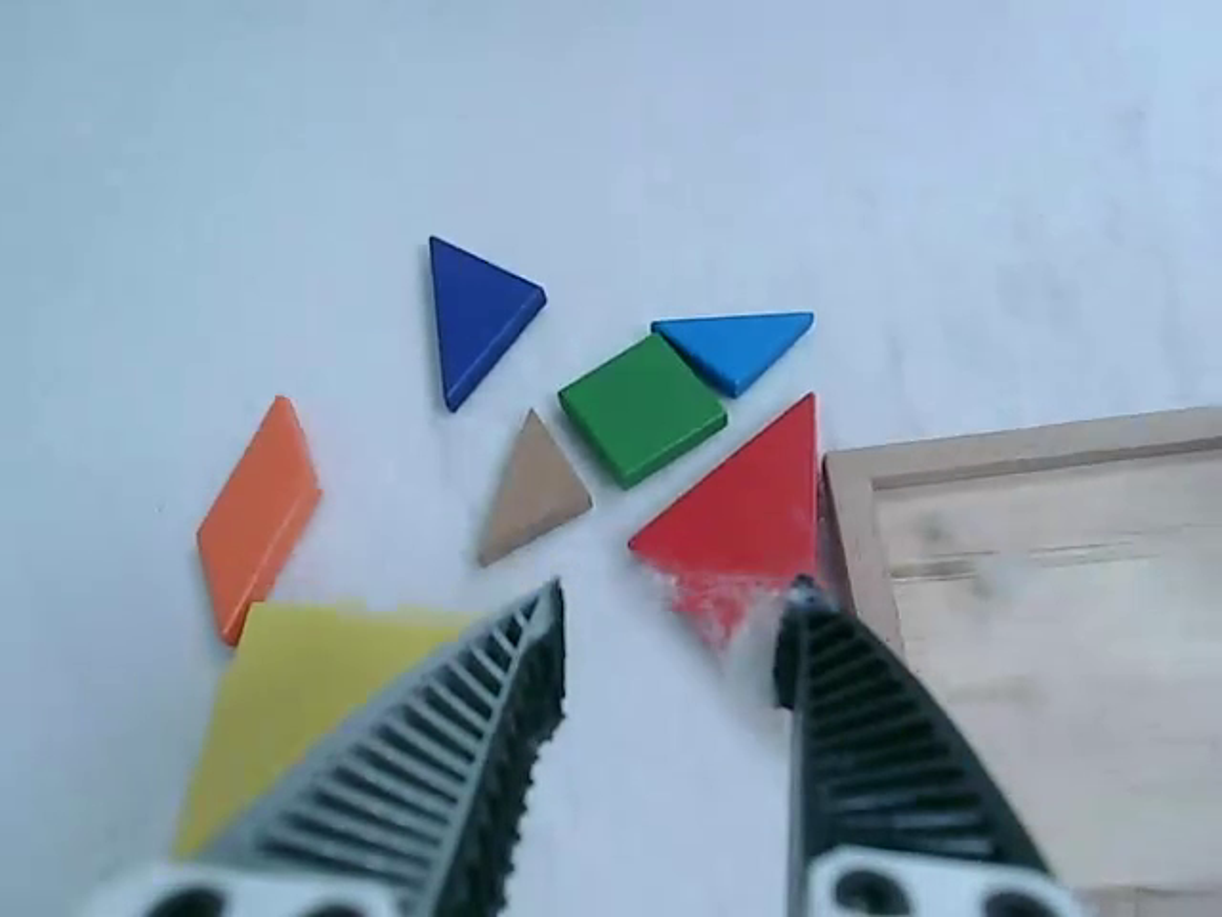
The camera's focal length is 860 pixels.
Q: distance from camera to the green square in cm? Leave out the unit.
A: 22.7
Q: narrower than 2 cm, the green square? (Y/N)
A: N.
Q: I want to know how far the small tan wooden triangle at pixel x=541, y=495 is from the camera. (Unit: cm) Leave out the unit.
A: 22.5
